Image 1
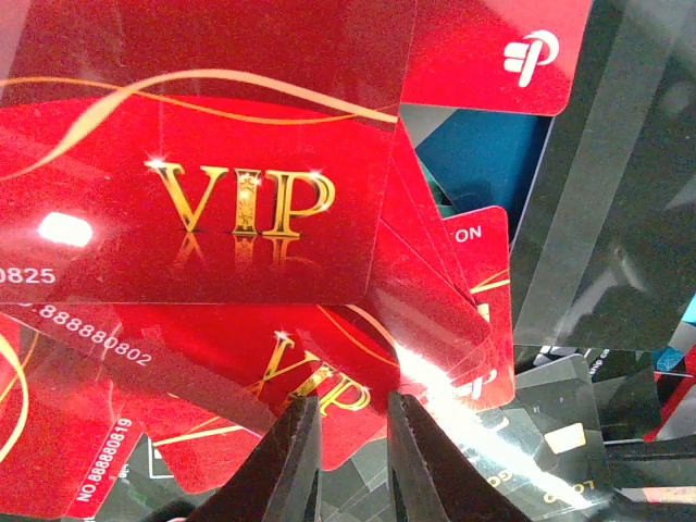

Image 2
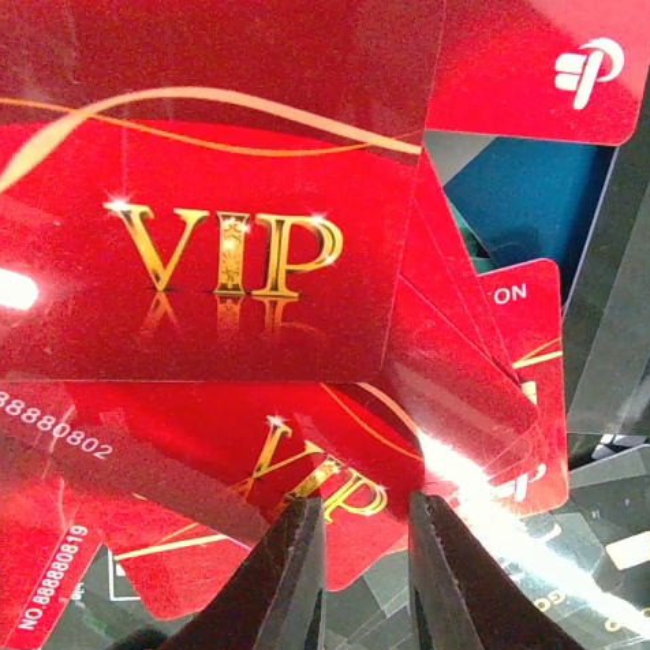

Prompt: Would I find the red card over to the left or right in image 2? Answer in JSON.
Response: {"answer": "right"}

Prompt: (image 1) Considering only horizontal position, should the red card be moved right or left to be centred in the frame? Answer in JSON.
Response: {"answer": "left"}

